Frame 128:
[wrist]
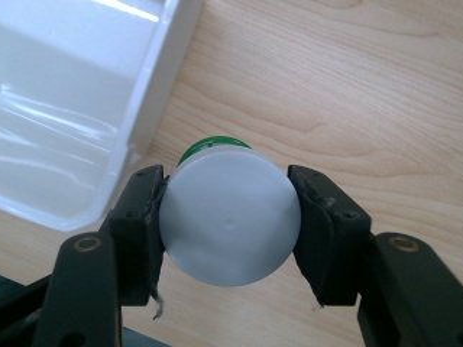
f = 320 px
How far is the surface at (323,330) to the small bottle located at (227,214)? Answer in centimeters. Approx. 27.6 cm
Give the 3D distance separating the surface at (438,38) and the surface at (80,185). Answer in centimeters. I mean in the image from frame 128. Approx. 32.1 cm
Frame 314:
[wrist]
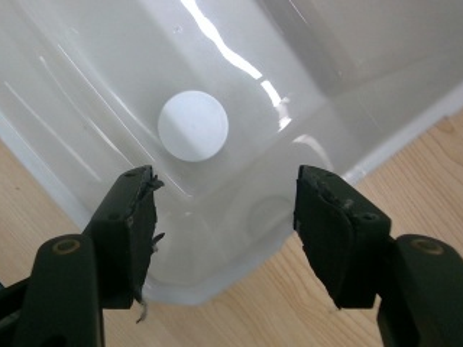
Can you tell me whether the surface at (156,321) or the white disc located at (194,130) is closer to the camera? The white disc located at (194,130)
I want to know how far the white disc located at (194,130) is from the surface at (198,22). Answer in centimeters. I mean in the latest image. Approx. 9.5 cm
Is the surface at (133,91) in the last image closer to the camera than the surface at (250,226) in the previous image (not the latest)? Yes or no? No
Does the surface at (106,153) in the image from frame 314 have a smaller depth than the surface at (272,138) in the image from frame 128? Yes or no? Yes
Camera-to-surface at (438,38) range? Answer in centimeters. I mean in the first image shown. Approx. 26.5 cm
